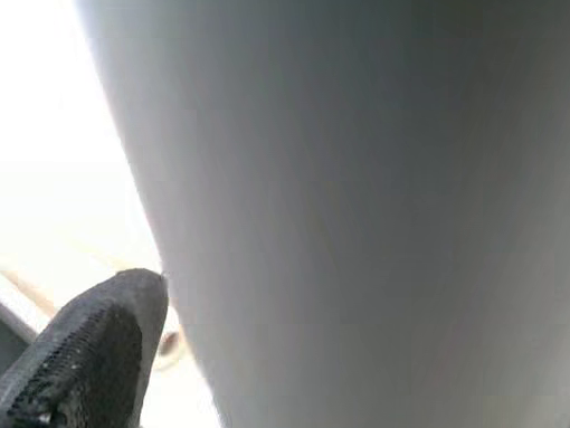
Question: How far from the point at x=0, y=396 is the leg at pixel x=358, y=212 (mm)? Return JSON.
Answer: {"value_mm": 53}

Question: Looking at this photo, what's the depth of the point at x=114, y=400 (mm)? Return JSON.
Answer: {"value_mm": 70}

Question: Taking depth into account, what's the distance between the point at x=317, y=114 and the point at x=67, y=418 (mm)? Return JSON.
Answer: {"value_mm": 52}

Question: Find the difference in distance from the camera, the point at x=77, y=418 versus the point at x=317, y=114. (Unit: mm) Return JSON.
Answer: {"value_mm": 21}

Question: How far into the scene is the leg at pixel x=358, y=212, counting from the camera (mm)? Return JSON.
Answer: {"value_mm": 43}

